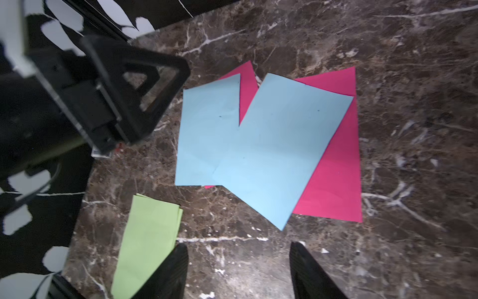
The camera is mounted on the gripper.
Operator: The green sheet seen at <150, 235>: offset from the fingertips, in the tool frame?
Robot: 0.184 metres left, 0.214 metres down and 0.181 metres forward
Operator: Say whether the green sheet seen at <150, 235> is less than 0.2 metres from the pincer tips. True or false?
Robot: False
